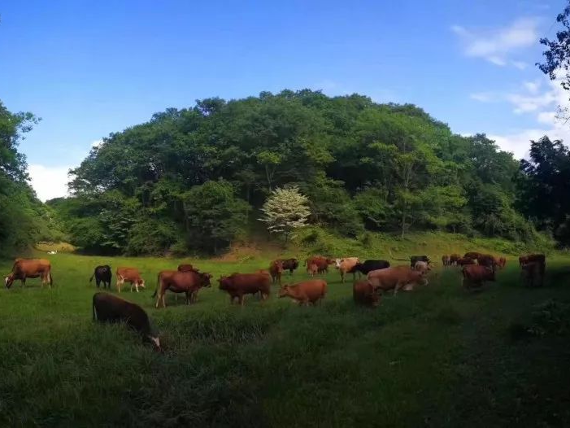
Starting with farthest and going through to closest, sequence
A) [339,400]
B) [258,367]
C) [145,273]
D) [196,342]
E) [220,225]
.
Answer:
[220,225] > [145,273] > [196,342] > [258,367] > [339,400]

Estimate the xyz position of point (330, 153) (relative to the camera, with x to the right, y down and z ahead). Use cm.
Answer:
(472, -630, 5196)

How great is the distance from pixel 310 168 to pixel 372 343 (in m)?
39.6

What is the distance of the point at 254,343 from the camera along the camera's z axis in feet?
33.3

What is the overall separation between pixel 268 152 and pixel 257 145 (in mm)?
2528

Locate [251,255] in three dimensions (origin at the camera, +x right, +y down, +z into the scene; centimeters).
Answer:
(-292, 358, 4353)

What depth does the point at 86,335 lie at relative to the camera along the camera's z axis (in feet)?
33.0

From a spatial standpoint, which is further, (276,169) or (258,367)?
(276,169)

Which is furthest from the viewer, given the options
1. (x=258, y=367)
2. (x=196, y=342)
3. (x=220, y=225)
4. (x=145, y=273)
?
(x=220, y=225)

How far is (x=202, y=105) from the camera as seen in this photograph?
2313 inches

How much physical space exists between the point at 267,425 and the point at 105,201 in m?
52.8

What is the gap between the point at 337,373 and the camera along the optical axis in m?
8.13

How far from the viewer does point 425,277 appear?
19.9 m

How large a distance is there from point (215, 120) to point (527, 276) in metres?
42.6

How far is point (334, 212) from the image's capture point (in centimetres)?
4721

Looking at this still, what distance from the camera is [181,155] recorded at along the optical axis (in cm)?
5337

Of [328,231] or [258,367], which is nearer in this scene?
[258,367]

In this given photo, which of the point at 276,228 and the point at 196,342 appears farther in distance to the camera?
the point at 276,228

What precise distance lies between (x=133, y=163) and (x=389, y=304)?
46.3 metres

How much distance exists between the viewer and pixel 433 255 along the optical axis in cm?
4377

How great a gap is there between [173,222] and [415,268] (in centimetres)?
3440

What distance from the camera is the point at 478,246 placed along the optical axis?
48.4 meters

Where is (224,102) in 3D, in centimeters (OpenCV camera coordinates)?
(-715, -1302, 5826)
